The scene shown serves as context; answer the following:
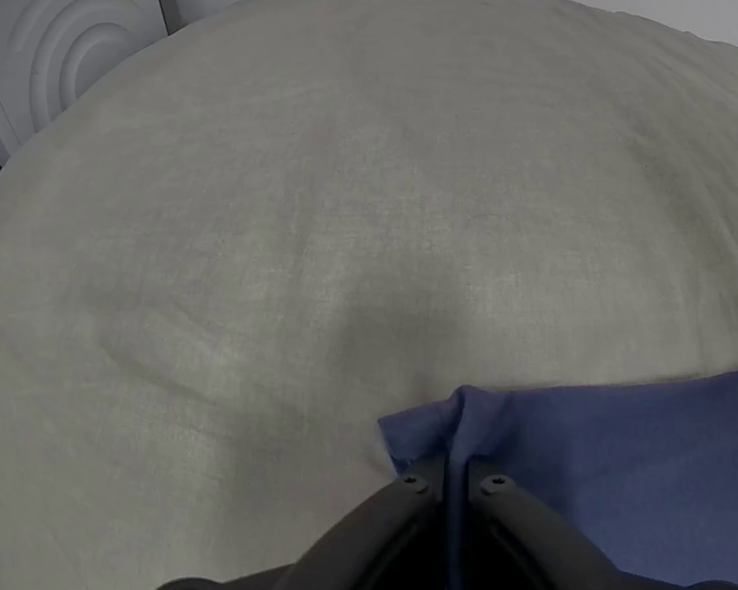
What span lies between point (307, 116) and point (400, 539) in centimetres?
23.0

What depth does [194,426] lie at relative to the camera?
115 millimetres

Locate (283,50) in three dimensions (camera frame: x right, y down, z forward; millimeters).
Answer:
(-100, -245, 323)

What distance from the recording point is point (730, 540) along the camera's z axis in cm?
6.0

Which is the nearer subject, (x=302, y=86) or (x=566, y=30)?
(x=302, y=86)

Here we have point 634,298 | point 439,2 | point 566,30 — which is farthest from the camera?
point 439,2

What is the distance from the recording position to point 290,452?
0.348 ft

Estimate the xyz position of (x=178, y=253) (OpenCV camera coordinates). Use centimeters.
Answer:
(-9.2, -1.9, 16.4)

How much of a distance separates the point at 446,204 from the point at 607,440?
4.51 inches

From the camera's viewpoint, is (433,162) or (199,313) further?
(433,162)

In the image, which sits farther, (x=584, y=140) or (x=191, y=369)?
(x=584, y=140)

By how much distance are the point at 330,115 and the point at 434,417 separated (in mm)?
192

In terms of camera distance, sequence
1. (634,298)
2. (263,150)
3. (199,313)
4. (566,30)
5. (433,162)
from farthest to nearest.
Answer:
(566,30) > (263,150) > (433,162) > (199,313) > (634,298)

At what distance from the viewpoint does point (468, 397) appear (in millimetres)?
105

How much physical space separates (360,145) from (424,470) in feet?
0.534

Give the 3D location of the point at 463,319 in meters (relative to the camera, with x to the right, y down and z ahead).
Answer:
(0.032, 0.008, 0.123)

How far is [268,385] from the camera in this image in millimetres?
120

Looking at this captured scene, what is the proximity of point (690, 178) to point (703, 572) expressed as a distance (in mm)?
207

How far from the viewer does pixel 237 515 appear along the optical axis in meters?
0.097

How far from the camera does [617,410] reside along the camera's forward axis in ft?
0.311

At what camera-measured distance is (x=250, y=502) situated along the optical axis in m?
0.099

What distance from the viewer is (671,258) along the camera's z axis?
12.3cm

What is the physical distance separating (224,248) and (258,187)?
40mm
